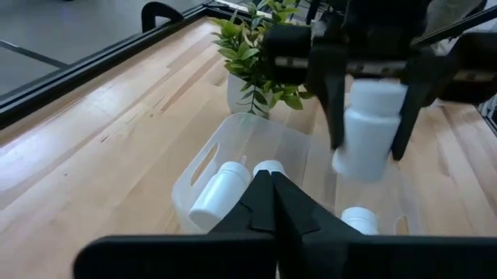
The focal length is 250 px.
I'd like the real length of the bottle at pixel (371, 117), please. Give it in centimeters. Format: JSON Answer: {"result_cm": 7.3}
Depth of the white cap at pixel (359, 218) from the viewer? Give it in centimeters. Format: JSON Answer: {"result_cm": 24.8}
